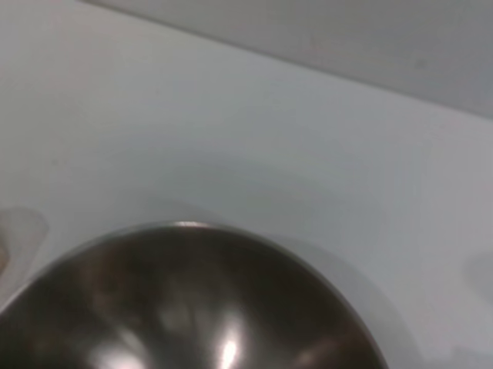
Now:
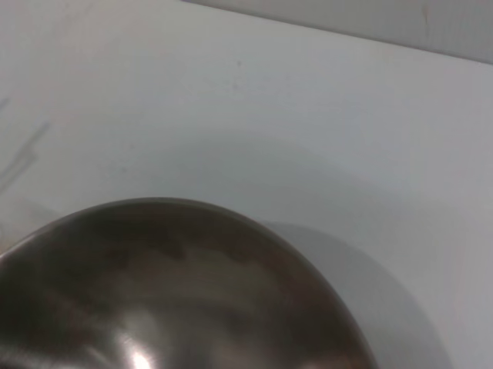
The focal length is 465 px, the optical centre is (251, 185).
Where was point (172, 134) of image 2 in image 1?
[97, 131]
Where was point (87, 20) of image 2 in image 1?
[17, 21]
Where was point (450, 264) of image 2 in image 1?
[318, 240]
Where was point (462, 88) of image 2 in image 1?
[338, 101]
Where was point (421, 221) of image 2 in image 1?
[300, 207]
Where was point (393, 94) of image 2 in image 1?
[285, 104]
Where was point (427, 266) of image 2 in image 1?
[301, 242]
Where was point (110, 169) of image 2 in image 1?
[39, 161]
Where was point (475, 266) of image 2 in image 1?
[336, 241]
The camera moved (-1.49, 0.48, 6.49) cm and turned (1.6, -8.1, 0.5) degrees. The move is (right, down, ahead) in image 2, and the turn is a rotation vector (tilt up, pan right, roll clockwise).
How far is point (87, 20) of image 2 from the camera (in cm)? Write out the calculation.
Same point in image 1: (17, 21)
Lens distortion: small
Corrected for the turn = (17, 21) rotated by (-1.6, 8.1, -0.5) degrees = (95, 46)
Disparity in y = 46 − 20 = 26 px
Pixels from centre = 46 − 185 = -139 px
Depth = (focal length × move down − pixels from centre × move ahead) ÷ disparity = (465 × 0.48 − (-139) × 6.49) ÷ 26 = (223.2 − (-902.11)) ÷ 26 = 1125.31 ÷ 26 = 43.3 cm
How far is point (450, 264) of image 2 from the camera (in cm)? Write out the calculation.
Same point in image 1: (318, 240)
Lens distortion: small
Corrected for the turn = (318, 240) rotated by (-1.6, 8.1, -0.5) degrees = (388, 254)
Disparity in x = 388 − 450 = -62 px
Pixels from centre = 388 − 251 = 137 px
Depth = (focal length × move right − pixels from centre × move ahead) ÷ disparity = (465 × (-1.49) − 137 × 6.49) ÷ (-62) = (-692.85 − 889.13) ÷ (-62) = -1581.98 ÷ (-62) = 25.5 cm
